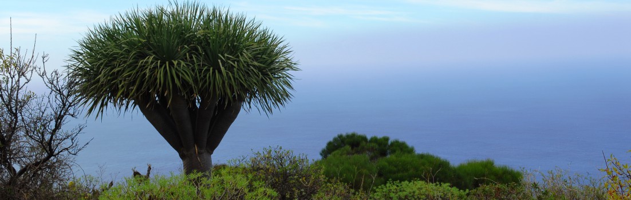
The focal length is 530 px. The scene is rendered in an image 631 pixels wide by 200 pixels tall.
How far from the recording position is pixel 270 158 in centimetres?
814

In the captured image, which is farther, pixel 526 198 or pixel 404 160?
pixel 404 160

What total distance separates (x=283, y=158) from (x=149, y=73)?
134 inches

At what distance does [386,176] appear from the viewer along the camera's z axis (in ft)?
44.0

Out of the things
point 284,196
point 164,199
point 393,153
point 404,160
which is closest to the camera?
point 164,199

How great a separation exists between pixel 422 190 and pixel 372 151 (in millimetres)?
8549

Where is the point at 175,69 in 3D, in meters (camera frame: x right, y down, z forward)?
(-2.69, -0.59, 10.14)

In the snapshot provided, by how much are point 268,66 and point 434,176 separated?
5.14 m

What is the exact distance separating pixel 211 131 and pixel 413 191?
15.6 feet

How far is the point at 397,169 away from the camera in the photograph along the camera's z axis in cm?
1361

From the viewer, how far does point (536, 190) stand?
991cm

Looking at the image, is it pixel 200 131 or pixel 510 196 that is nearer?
pixel 510 196

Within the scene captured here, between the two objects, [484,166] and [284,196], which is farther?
[484,166]

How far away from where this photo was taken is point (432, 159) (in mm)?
14133

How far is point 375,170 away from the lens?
13.3 m

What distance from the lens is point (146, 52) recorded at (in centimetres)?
1028

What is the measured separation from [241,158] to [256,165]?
654 mm

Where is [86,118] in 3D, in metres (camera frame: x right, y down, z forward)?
(-4.49, 0.36, 10.32)

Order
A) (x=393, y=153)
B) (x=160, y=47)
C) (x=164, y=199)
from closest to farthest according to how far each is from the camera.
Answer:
(x=164, y=199) < (x=160, y=47) < (x=393, y=153)

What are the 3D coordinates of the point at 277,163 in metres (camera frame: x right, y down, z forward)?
(-0.59, 0.97, 8.12)

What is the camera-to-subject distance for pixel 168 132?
11102mm

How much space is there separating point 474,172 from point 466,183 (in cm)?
98

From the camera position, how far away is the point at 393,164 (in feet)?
45.8
